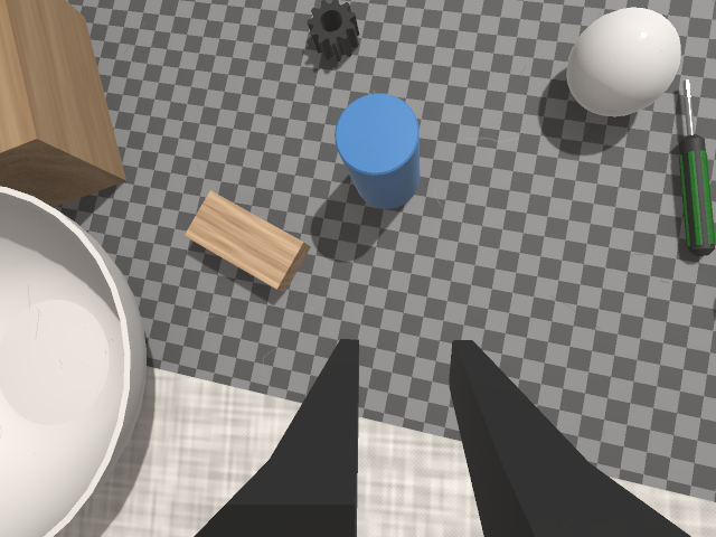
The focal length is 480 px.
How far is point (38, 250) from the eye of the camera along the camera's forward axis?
0.28m

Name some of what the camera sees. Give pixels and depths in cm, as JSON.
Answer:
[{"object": "bowl", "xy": [60, 366], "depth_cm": 29.3}, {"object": "cylinder", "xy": [380, 149], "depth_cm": 21.3}, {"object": "gear", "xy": [332, 21], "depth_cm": 28.8}, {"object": "block", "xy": [247, 242], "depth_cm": 27.0}, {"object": "screwdriver", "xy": [695, 187], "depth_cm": 24.7}, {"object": "ball", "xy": [623, 62], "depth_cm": 22.4}]

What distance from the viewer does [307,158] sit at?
11.41 inches

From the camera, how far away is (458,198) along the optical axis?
275 millimetres

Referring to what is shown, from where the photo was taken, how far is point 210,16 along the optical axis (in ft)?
1.01

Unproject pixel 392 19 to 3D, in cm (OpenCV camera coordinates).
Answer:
(2.1, -15.3, 29.2)

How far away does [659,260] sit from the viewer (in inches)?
10.12

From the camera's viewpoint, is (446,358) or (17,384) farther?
(17,384)

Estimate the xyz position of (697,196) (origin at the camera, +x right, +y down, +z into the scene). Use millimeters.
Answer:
(176, -37, 247)

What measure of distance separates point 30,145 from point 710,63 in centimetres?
36.4

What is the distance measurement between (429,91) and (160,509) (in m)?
0.29

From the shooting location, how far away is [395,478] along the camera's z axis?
26.4 centimetres

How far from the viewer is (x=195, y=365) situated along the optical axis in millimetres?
285

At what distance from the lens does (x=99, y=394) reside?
287mm

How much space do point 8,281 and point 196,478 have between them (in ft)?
0.55

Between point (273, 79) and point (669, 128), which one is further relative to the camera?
point (273, 79)

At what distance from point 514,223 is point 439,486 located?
15.1 cm
